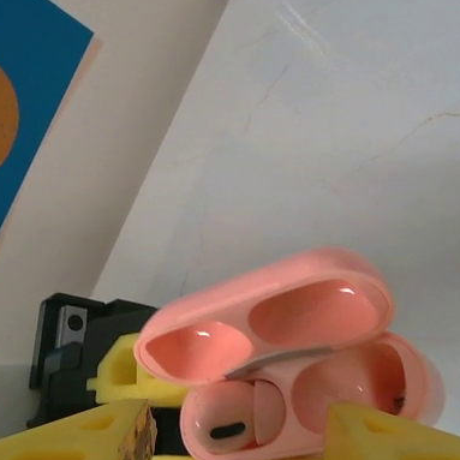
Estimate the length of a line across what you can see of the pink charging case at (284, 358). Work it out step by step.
Real size ≈ 4.1 cm
Edges: (252, 273), (320, 452)
Apparent size = √((320 − 252)² + (452 − 273)²) = 191 px
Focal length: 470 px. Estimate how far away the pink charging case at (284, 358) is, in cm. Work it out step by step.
Distance from the camera = focal length × real size / apparent size = 470 × 4.1 / 191 = 10.1 cm
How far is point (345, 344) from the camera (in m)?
0.10
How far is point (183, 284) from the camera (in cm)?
49.9
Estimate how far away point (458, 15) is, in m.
0.37
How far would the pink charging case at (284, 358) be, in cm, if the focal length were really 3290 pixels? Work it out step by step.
Distance from the camera = focal length × real size / apparent size = 3290 × 4.1 / 191 = 70.6 cm
